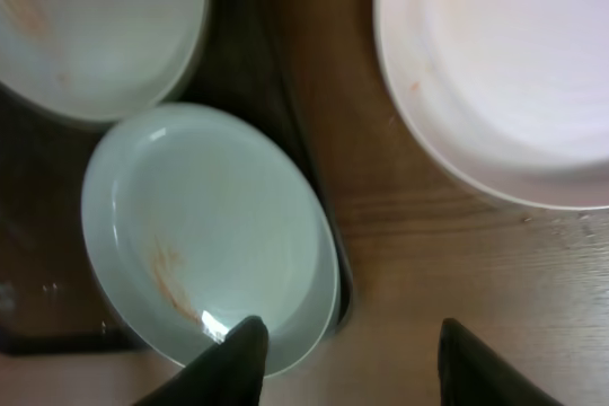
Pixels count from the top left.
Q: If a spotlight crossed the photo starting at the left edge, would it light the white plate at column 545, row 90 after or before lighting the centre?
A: after
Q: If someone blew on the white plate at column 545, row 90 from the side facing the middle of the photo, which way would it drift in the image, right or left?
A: right
